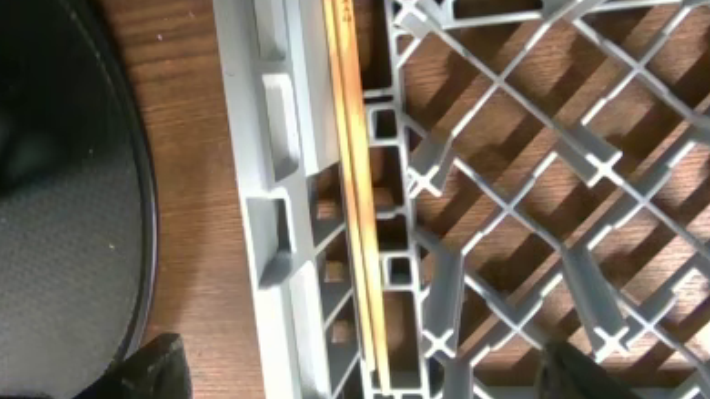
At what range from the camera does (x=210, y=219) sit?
0.308 meters

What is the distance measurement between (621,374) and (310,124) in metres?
0.187

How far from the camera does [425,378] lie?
11.17 inches

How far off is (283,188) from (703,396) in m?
0.195

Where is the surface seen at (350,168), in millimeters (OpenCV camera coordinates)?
(-2, -14, 261)

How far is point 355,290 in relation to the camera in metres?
0.277

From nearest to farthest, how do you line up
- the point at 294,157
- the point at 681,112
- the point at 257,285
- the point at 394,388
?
1. the point at 257,285
2. the point at 294,157
3. the point at 681,112
4. the point at 394,388

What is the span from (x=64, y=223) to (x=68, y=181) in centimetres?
2.4

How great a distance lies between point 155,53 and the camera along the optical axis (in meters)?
0.294

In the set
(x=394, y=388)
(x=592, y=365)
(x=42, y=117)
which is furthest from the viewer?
(x=42, y=117)

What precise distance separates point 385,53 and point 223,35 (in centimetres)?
10.3

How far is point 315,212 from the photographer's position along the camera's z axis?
0.277m

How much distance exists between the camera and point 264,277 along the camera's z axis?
198 millimetres

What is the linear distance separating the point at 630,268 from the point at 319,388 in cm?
14.8

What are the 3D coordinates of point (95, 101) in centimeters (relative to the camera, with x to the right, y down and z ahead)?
(-13.5, -5.1, 30.3)

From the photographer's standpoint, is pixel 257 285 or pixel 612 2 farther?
pixel 612 2

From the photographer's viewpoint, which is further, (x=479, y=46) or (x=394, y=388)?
(x=394, y=388)

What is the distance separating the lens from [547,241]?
27.4 centimetres

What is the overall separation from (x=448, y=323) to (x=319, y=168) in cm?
7.9

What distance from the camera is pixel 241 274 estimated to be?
0.311 metres

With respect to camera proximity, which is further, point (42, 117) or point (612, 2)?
point (42, 117)

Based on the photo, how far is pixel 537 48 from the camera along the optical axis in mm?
255

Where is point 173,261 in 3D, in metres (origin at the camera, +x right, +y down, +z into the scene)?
(-0.096, 0.032, 0.318)
